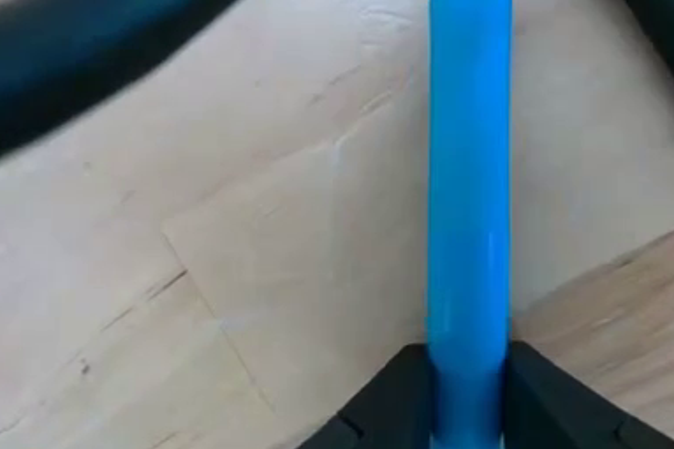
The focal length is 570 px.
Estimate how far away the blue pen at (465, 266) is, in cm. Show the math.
Physical size ≈ 1.3 cm
Opposite edges: (427, 266), (509, 268)
Size in pixels = sqrt((509 - 427)^2 + (268 - 266)^2) = 82 px
Distance = focal length * physical size / size in pixels = 570 * 1.3 / 82 = 9.0 cm
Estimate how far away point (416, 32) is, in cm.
9.6
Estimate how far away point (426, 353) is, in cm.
9.9
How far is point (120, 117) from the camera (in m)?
0.102
